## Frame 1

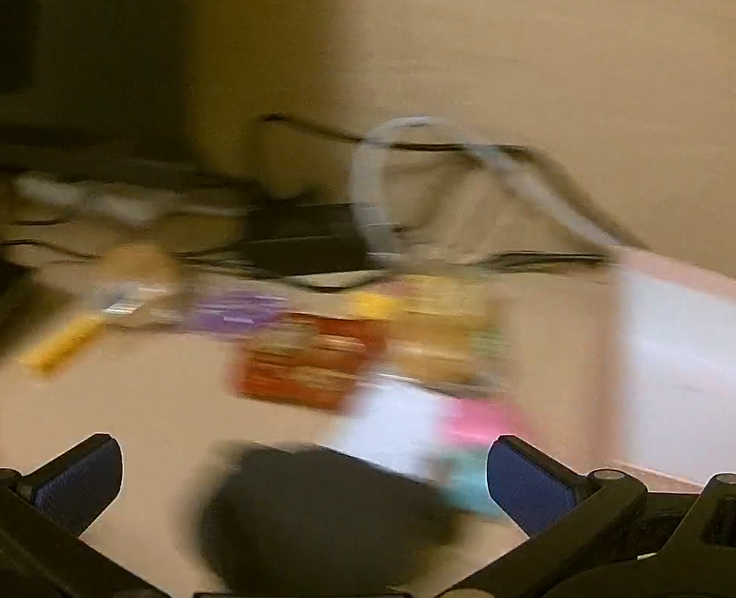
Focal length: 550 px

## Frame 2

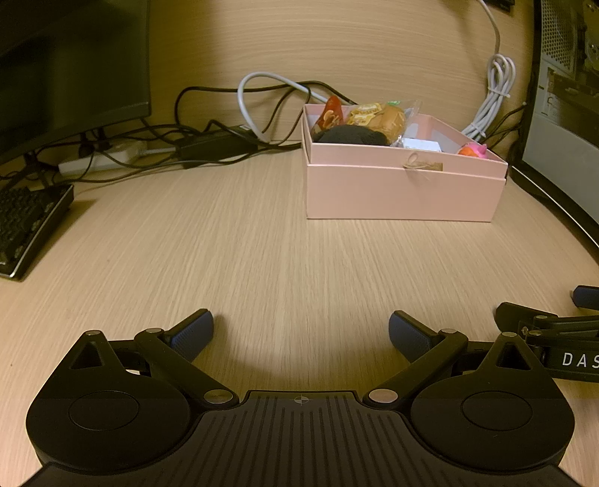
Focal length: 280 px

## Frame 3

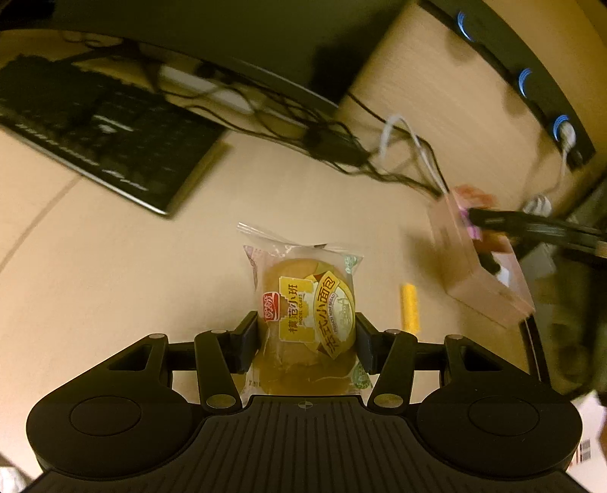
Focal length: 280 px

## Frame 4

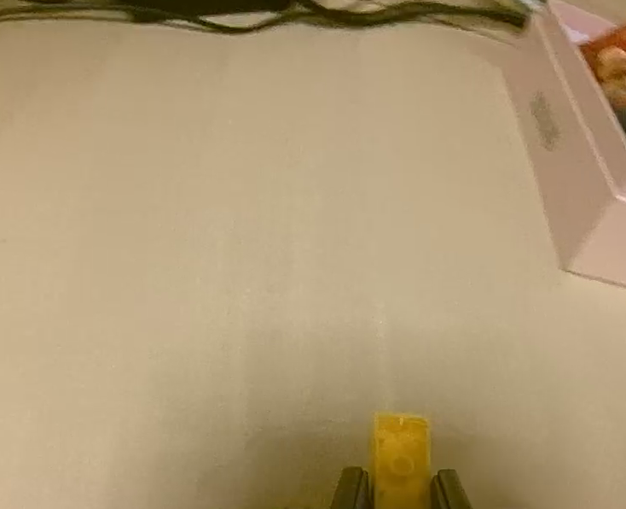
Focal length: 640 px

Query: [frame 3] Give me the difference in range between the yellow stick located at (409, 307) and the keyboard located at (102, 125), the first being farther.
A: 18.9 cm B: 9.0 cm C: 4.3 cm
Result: B
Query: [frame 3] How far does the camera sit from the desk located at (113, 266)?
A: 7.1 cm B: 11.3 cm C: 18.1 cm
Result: C
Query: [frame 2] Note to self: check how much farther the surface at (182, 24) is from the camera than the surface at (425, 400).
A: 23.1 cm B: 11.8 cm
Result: A
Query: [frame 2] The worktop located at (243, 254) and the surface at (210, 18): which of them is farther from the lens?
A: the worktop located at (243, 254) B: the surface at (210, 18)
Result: B
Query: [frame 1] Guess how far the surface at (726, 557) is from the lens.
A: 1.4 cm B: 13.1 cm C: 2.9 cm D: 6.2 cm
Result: D
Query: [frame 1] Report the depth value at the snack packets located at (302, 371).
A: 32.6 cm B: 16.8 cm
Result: A
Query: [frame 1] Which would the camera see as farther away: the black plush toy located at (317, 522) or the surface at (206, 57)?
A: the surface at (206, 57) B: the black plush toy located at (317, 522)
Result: A
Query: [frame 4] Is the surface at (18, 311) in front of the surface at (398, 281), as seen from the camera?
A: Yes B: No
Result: A
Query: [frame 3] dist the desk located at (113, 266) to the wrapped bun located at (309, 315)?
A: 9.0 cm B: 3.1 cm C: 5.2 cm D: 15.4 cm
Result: D
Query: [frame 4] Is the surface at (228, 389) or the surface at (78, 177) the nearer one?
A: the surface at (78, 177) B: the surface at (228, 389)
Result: B
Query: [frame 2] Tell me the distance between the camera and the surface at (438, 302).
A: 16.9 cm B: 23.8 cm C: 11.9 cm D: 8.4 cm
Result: A
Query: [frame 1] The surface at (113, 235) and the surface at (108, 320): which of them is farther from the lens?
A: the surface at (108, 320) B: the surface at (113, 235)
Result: B
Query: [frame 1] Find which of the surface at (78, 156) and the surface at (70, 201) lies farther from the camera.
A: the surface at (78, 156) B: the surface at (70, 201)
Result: B
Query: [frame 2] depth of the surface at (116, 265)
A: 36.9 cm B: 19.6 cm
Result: B
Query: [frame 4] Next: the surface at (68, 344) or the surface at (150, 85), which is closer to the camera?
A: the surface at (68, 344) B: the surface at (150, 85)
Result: A
